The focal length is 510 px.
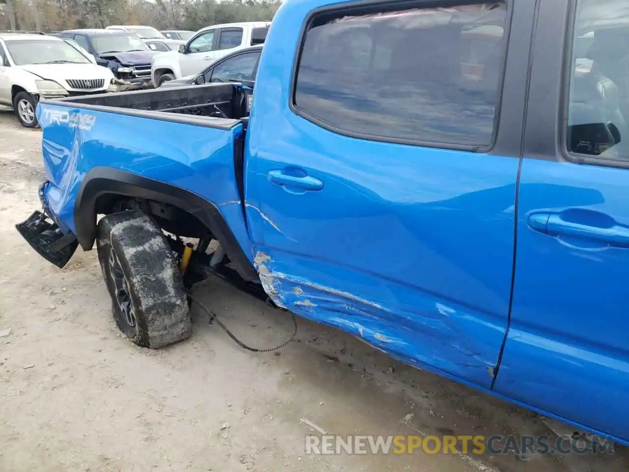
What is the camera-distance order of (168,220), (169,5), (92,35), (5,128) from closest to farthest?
(168,220) → (5,128) → (92,35) → (169,5)

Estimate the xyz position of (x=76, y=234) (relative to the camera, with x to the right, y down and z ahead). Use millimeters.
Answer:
(-1473, -8, 3152)

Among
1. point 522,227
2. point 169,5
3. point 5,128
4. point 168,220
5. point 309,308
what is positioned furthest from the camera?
point 169,5

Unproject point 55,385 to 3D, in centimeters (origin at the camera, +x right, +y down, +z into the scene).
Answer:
(-136, 78, 267)

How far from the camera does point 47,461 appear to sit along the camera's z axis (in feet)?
7.30

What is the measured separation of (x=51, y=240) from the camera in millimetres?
3535

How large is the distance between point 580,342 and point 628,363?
0.13 meters

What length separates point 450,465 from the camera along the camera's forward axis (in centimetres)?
217

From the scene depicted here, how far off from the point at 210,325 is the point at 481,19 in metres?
2.35

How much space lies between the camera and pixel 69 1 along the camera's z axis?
35094 millimetres

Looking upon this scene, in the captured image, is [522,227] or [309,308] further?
[309,308]

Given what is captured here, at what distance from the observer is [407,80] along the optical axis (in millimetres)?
1768

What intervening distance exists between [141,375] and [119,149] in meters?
1.21

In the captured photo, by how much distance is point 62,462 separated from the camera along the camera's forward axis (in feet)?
7.27

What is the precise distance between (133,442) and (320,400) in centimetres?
89

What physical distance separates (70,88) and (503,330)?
10338 mm

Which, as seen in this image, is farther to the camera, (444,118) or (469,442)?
(469,442)

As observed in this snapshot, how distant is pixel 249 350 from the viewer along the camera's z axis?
9.71ft

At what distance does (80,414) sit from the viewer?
2475mm

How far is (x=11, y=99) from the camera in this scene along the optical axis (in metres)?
10.2

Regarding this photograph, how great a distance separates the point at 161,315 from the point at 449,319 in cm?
174

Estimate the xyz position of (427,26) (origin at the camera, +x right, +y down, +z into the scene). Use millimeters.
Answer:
(378, -700, 1702)

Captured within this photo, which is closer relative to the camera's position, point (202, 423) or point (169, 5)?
point (202, 423)
